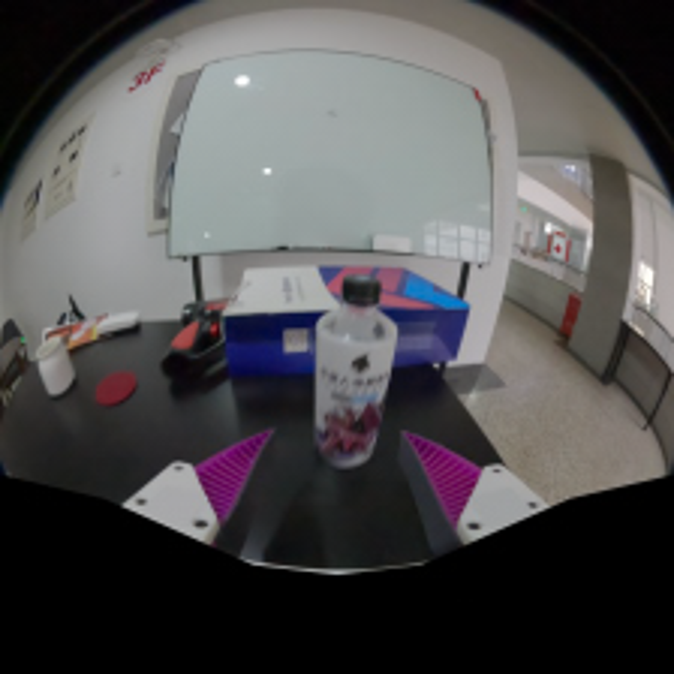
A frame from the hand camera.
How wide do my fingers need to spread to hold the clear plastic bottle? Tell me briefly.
Somewhere near 5.9 cm.
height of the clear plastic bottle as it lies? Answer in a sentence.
Its top is 18.8 cm up.
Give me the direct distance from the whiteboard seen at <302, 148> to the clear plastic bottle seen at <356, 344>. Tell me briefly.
Around 79.7 cm, point to point.
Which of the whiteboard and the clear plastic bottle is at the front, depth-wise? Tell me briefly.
The clear plastic bottle, by the look of it.
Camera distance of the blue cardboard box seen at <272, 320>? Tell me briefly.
Approximately 37.2 cm.
